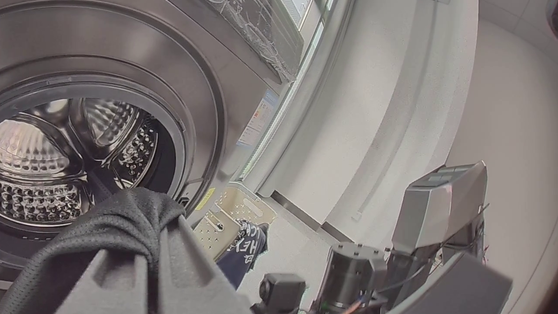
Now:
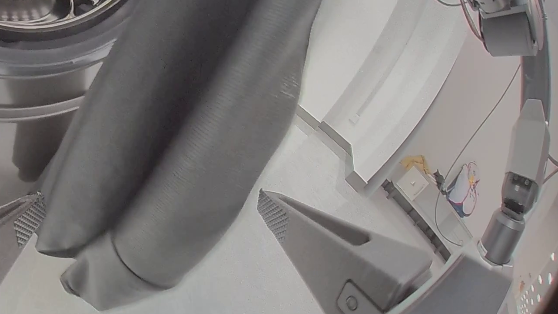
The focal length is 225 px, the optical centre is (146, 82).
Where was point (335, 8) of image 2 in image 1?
[331, 113]
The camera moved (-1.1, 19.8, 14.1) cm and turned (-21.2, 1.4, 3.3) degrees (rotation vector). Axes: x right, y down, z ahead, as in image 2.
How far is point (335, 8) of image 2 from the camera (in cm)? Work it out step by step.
In image 1: (331, 113)
Lens distortion: too large to triangulate
Estimated depth ≈ 160.1 cm
